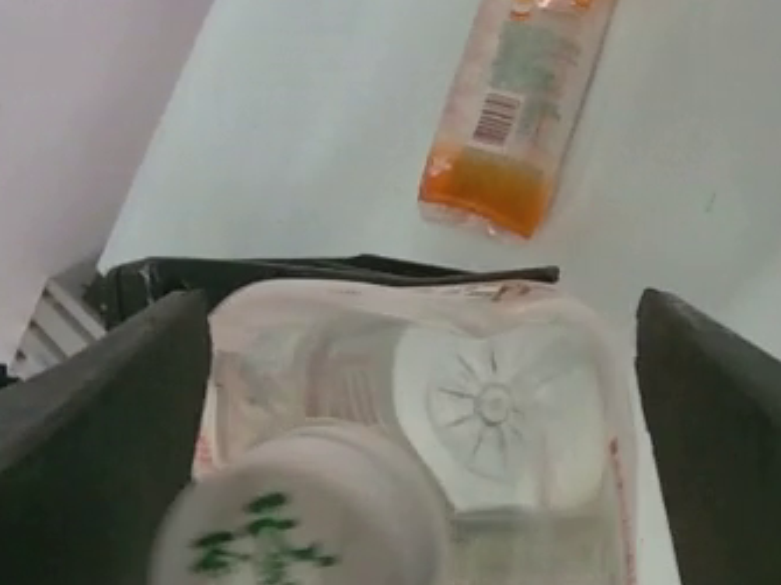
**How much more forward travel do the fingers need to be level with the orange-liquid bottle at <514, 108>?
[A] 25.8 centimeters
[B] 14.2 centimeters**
A

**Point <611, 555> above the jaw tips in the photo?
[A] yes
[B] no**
B

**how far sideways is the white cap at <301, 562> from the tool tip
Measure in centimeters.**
Left by 1.2 centimeters.

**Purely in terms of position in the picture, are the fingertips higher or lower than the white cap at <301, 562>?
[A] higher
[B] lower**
A

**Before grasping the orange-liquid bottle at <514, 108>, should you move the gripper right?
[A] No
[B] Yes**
B

